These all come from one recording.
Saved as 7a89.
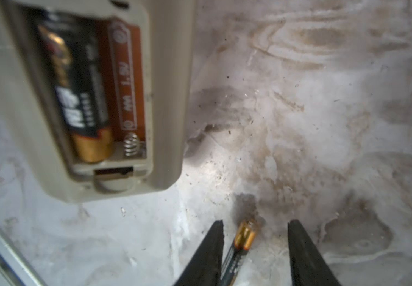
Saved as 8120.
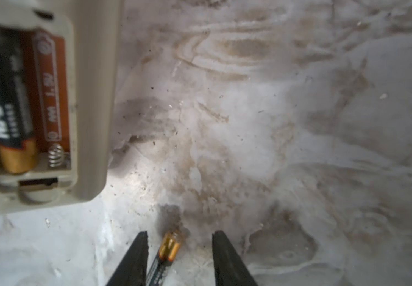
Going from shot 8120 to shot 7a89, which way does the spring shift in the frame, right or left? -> Right
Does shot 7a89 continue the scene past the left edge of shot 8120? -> Yes
